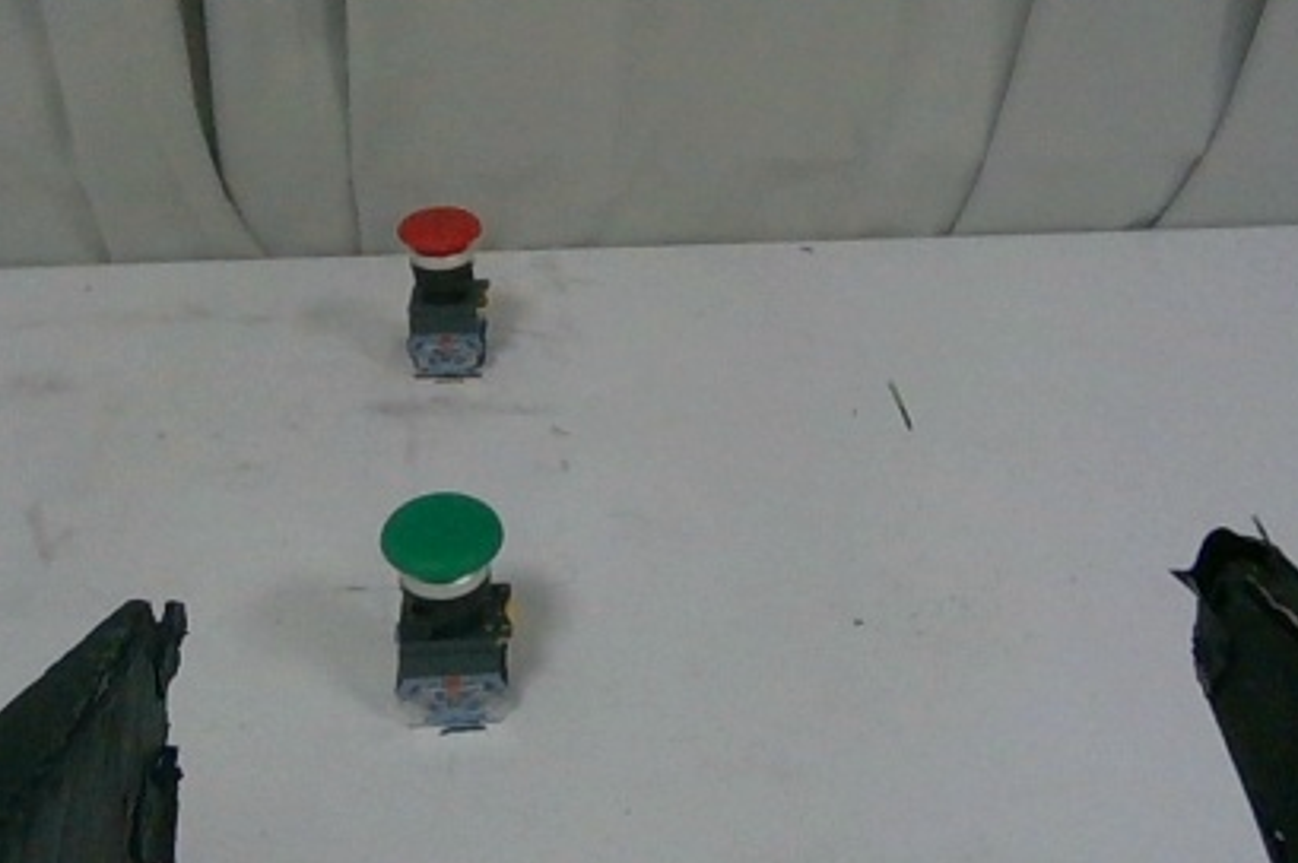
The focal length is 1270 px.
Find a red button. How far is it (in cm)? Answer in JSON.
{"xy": [436, 230], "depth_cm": 57.5}
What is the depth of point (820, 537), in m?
0.500
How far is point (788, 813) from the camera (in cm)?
39.0
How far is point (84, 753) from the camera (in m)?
0.084
